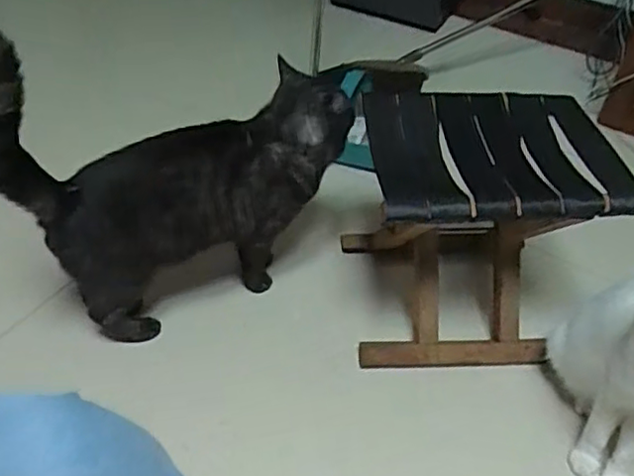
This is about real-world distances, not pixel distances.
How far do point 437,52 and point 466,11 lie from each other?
35.6 cm

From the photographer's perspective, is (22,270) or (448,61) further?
(22,270)

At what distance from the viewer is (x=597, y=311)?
0.777 m

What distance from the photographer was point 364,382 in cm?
89.1

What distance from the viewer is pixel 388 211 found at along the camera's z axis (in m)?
0.710

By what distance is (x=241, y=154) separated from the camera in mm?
771

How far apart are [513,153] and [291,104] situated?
32.5 centimetres

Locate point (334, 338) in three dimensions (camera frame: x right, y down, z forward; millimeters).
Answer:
(25, 146, 935)

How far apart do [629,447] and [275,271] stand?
53.4 centimetres

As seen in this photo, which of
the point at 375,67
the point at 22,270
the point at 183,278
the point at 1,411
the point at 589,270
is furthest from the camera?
the point at 22,270

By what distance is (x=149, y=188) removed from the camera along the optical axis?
0.756 m

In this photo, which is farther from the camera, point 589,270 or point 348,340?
point 589,270

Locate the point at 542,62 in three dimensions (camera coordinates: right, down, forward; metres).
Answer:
(0.505, -0.392, 1.442)

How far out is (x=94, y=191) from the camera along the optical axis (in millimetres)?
733

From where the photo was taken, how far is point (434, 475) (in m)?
0.794

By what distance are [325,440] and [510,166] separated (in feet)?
1.500

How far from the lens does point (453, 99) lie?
33.66 inches

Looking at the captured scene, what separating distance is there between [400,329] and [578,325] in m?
0.235

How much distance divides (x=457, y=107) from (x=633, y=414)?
43.2 cm

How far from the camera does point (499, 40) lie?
1.398 m

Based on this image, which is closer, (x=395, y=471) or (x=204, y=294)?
(x=395, y=471)

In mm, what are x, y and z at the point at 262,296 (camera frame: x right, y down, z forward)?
(-83, 87, 968)

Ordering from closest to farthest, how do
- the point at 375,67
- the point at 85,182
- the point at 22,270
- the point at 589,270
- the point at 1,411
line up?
1. the point at 1,411
2. the point at 85,182
3. the point at 589,270
4. the point at 375,67
5. the point at 22,270
